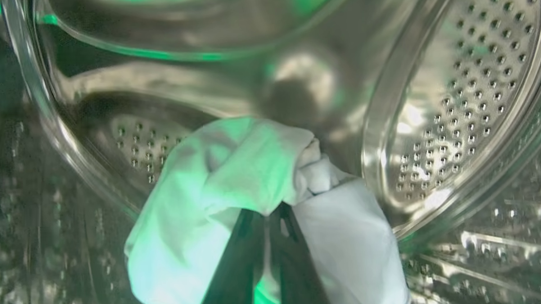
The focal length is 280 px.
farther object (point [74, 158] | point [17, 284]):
point [74, 158]
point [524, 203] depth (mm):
253
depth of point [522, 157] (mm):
245
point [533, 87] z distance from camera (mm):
217
